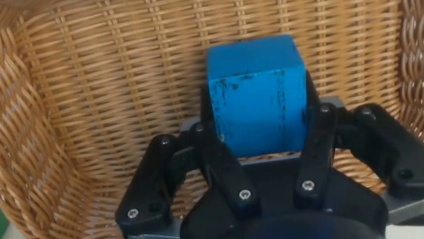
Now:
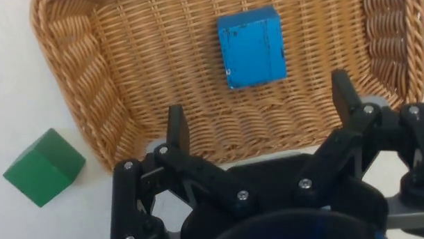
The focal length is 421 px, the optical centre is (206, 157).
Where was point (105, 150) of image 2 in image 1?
[34, 224]
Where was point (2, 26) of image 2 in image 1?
out of view
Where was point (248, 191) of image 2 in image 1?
moved
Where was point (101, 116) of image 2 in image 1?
[29, 175]
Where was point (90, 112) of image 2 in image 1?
[11, 173]
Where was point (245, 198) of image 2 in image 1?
moved
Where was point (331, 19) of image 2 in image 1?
[357, 51]
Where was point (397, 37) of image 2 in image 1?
out of view
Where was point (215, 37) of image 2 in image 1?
[199, 67]
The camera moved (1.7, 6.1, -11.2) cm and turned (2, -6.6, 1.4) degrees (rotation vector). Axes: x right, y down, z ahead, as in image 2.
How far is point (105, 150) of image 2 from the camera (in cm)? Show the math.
Same point in image 1: (34, 224)
Lens distortion: small
Without the rotation = (34, 224) rotated by (-2, 6.6, -1.4) degrees = (89, 240)
Shift in y = 240 - 150 = 90 px
Pixels from centre = 240 - 157 = 83 px
Depth = (focal length * move down - pixels from centre * move ahead) / shift = (421 * 6.1 - 83 * (-11.2)) / 90 = (2568.1 - (-929.6)) / 90 = 3497.7 / 90 = 38.9 cm
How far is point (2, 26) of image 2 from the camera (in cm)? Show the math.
Same point in image 1: out of view, so can't triangulate
Estimated depth ~ 39.8 cm
